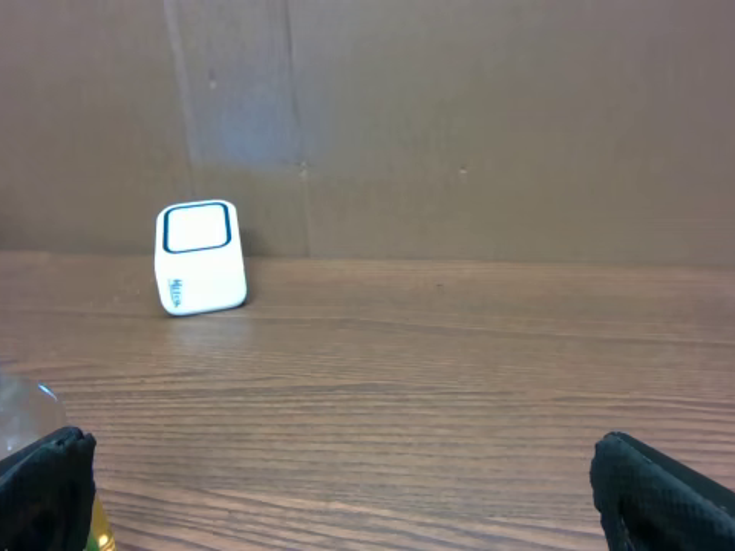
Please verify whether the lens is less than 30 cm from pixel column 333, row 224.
no

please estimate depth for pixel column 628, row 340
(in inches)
Maybe 17.9 in.

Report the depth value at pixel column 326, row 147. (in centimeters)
Around 59.8 cm.

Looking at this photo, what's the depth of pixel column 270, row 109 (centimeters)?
I'd estimate 58.8 cm.

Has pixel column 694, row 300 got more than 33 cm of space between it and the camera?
yes

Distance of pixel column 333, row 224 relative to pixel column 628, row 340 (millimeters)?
About 358 mm apart.

